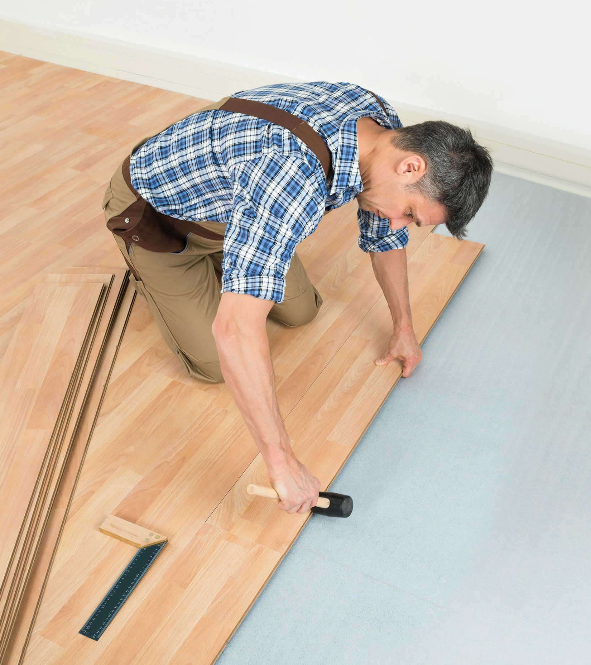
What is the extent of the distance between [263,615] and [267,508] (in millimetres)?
328

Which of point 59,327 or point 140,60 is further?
point 140,60

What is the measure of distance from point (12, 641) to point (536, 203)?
3051 millimetres

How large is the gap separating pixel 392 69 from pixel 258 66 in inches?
37.1

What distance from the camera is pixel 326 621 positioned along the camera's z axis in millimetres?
1747

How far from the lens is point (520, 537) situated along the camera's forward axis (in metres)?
1.94

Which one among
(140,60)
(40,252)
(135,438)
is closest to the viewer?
(135,438)

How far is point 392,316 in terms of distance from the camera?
238cm

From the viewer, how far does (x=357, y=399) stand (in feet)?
7.59

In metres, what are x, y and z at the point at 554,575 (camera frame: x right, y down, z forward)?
(0.75, 0.71, 1.85)

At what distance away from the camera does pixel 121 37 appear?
4.67 metres

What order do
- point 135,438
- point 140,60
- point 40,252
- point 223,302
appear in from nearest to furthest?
1. point 223,302
2. point 135,438
3. point 40,252
4. point 140,60

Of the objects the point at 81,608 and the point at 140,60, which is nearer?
the point at 81,608

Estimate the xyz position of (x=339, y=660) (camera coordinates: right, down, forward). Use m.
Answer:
(0.12, 0.86, 1.67)

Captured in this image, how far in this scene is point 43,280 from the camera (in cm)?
275

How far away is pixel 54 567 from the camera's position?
1.84m

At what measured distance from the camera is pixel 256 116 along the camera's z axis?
1.62 m

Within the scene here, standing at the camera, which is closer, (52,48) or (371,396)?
(371,396)

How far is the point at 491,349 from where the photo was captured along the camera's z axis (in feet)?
8.38

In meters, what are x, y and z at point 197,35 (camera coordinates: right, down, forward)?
(-0.66, -1.99, 4.38)

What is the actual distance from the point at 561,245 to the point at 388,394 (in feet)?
4.46

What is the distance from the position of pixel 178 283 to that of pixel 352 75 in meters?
2.34

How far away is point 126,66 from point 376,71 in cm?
188
